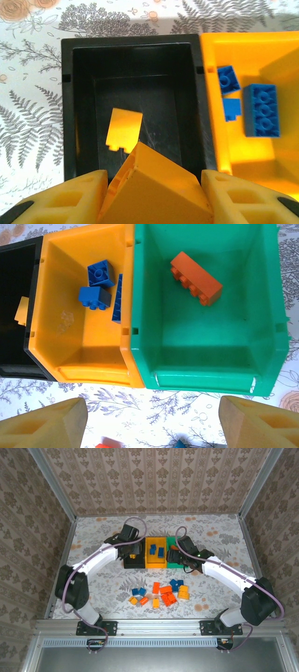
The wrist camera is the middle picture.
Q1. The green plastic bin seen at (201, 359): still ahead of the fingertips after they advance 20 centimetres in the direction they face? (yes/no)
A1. No

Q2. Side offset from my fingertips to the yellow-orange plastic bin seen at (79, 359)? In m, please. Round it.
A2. Left 0.10 metres

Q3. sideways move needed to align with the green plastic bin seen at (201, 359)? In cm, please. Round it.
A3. Right 6 centimetres

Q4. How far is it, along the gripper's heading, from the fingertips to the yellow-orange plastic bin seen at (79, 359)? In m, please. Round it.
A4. 0.15 metres

